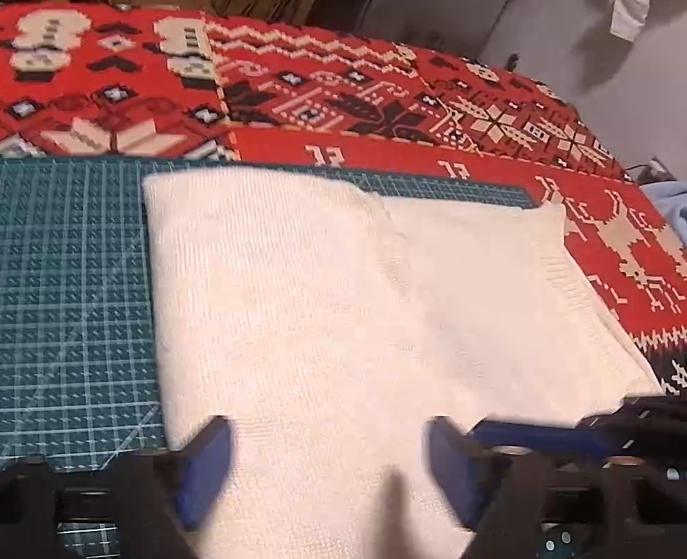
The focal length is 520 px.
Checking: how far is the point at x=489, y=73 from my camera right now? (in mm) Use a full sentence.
Seen from the camera, the point at x=489, y=73 lies at a depth of 622 mm.
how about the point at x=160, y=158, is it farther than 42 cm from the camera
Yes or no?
no
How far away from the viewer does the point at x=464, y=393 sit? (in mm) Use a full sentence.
The distance from the camera to the point at x=464, y=393 is 239 mm.
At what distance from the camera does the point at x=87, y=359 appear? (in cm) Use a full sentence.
The distance between the lens and the point at x=87, y=359 is 19.7 cm.
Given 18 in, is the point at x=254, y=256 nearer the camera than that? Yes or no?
yes
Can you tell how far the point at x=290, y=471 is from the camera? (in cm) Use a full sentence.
In camera coordinates, the point at x=290, y=471 has a depth of 18.2 cm.
